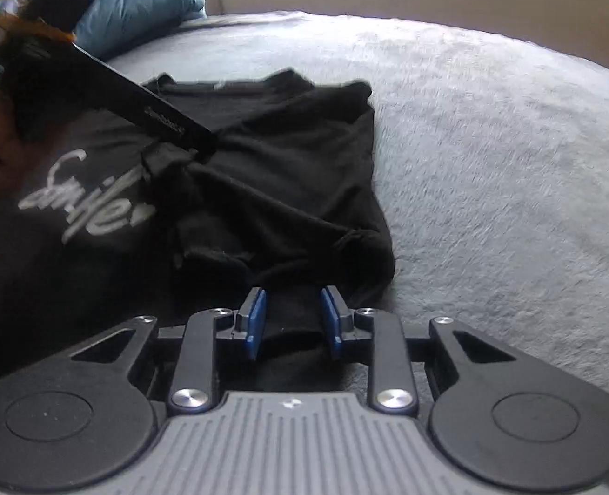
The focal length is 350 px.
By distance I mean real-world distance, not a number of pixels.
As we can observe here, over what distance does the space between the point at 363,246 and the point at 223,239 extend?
6.7cm

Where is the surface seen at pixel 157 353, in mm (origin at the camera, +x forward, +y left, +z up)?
(79, 37, -27)

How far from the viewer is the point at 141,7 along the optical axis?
562 mm

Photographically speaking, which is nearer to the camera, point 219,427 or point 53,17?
point 219,427

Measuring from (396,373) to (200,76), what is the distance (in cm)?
42.8

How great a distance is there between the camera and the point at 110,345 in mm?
74

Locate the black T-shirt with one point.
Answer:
[285, 187]

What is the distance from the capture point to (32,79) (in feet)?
0.393

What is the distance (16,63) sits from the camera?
10.6 cm

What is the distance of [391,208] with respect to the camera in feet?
0.611

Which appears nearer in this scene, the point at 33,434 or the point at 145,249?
the point at 33,434

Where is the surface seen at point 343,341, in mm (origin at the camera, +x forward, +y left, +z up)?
(94, -11, -26)

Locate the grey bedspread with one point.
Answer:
(518, 159)

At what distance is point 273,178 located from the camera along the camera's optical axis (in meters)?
0.191

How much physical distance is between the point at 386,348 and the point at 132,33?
2.628 ft

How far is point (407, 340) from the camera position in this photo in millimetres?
87

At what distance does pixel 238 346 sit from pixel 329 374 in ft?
0.168

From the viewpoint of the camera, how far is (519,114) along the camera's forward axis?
25.1cm

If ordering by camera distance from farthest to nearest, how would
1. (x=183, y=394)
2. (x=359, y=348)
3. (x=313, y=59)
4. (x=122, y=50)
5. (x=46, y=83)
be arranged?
(x=122, y=50)
(x=313, y=59)
(x=46, y=83)
(x=359, y=348)
(x=183, y=394)
